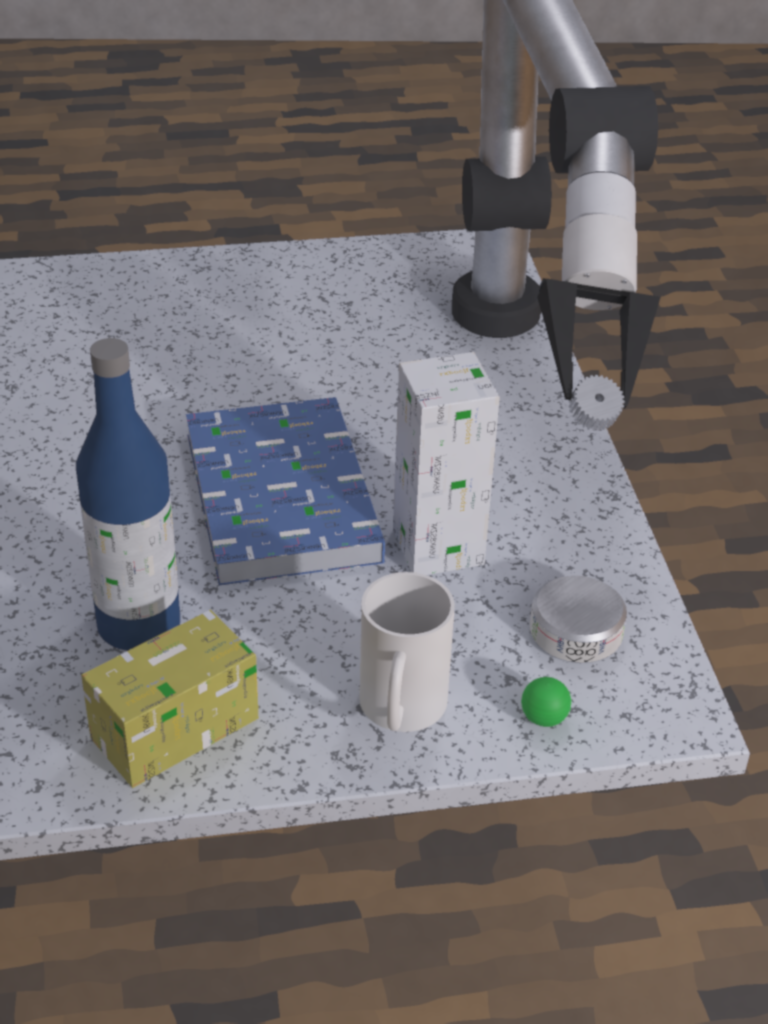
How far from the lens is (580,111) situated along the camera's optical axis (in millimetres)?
1431

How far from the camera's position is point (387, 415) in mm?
1672

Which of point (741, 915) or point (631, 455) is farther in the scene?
point (631, 455)

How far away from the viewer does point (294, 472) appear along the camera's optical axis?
1.552 meters

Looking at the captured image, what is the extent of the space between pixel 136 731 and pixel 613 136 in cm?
68.4

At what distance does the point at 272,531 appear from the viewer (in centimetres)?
148.5

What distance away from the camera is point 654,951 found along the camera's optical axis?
6.811ft

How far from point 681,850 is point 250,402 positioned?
96.6 cm

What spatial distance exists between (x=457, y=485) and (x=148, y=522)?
28.7 cm

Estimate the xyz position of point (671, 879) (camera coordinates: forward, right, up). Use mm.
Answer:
(2164, 397, -507)

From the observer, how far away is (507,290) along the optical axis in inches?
69.59

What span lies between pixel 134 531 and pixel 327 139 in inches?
103.23

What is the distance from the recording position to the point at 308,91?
3.958m

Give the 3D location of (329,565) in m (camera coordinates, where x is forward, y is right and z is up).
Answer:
(1.485, -0.052, -0.051)

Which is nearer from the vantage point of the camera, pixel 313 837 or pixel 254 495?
pixel 254 495

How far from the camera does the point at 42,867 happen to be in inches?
84.78

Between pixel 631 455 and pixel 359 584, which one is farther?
pixel 631 455
